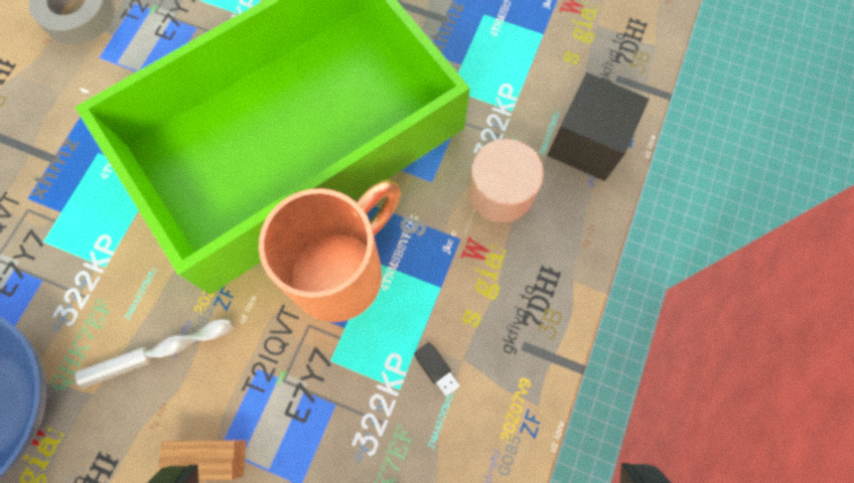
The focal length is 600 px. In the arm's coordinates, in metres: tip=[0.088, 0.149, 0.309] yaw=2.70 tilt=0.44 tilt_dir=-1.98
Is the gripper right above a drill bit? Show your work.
Drill bit: at (147, 354)
Going straight down, the gripper lands at: (419, 438)
Error right in the image ≈ -0.192 m
Error up in the image ≈ 0.057 m
Image right, in the arm's axes = (cos(yaw), sin(yaw)) = (cos(2.70), sin(2.70)) = (-0.904, 0.427)
Image up, in the arm's axes = (-sin(yaw), cos(yaw)) = (-0.427, -0.904)
Move = error right × image right + error up × image up = -0.192 × (-0.904, 0.427) + 0.057 × (-0.427, -0.904) = (0.149, -0.134) m
Target = tip + move = (0.088, 0.149) + (0.149, -0.134) = (0.237, 0.015) m
Length of the move = √(0.149² + (-0.134)²) = 0.200 m
Lined up (within 0.02 m)? 0.200 ≥ 0.02, so no
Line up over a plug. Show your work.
Plug: at (436, 368)
Going straight down, the gripper lands at: (419, 438)
Error right in the image ≈ 0.012 m
Error up in the image ≈ 0.047 m
Image right, in the arm's axes = (cos(yaw), sin(yaw)) = (cos(2.70), sin(2.70)) = (-0.904, 0.427)
Image up, in the arm's axes = (-sin(yaw), cos(yaw)) = (-0.427, -0.904)
Move = error right × image right + error up × image up = 0.012 × (-0.904, 0.427) + 0.047 × (-0.427, -0.904) = (-0.031, -0.037) m
Target = tip + move = (0.088, 0.149) + (-0.031, -0.037) = (0.057, 0.112) m
Length of the move = √((-0.031)² + (-0.037)²) = 0.048 m
Lined up before the move (within 0.02 m)? 0.048 ≥ 0.02, so no
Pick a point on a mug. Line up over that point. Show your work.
Mug: at (327, 250)
Going straight down, the gripper lands at: (419, 438)
Error right in the image ≈ -0.070 m
Error up in the image ≈ 0.136 m
Image right, in the arm's axes = (cos(yaw), sin(yaw)) = (cos(2.70), sin(2.70)) = (-0.904, 0.427)
Image up, in the arm's axes = (-sin(yaw), cos(yaw)) = (-0.427, -0.904)
Move = error right × image right + error up × image up = -0.070 × (-0.904, 0.427) + 0.136 × (-0.427, -0.904) = (0.005, -0.153) m
Target = tip + move = (0.088, 0.149) + (0.005, -0.153) = (0.093, -0.004) m
Length of the move = √(0.005² + (-0.153)²) = 0.153 m
Lined up before the move (within 0.02 m)? 0.153 ≥ 0.02, so no
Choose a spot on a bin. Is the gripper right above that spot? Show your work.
Bin: at (272, 122)
Going straight down, the gripper lands at: (419, 438)
Error right in the image ≈ -0.120 m
Error up in the image ≈ 0.245 m
Image right, in the arm's axes = (cos(yaw), sin(yaw)) = (cos(2.70), sin(2.70)) = (-0.904, 0.427)
Image up, in the arm's axes = (-sin(yaw), cos(yaw)) = (-0.427, -0.904)
Move = error right × image right + error up × image up = -0.120 × (-0.904, 0.427) + 0.245 × (-0.427, -0.904) = (0.004, -0.273) m
Target = tip + move = (0.088, 0.149) + (0.004, -0.273) = (0.092, -0.124) m
Length of the move = √(0.004² + (-0.273)²) = 0.273 m
Lined up (within 0.02 m)? 0.273 ≥ 0.02, so no
